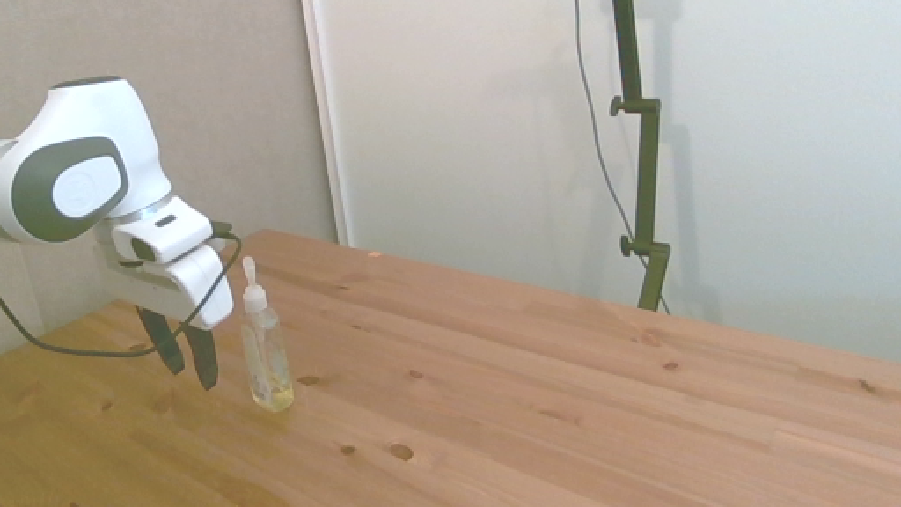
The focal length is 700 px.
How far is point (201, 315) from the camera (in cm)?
67.1
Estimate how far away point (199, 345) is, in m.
0.73
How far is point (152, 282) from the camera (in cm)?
71.7
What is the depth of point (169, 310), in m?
0.71
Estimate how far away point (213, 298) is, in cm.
67.7
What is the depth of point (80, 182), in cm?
60.3
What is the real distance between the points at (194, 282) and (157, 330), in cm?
15.7
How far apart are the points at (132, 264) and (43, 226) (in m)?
0.14
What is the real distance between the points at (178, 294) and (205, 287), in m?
0.04
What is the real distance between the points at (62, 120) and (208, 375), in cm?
31.0
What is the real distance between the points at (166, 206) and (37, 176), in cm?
14.4
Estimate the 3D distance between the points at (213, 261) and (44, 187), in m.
0.17
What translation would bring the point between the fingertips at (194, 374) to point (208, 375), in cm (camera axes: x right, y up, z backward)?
2.4, 1.0, 3.7
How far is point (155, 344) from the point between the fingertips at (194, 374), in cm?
5.6
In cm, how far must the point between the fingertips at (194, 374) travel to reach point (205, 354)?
6.3
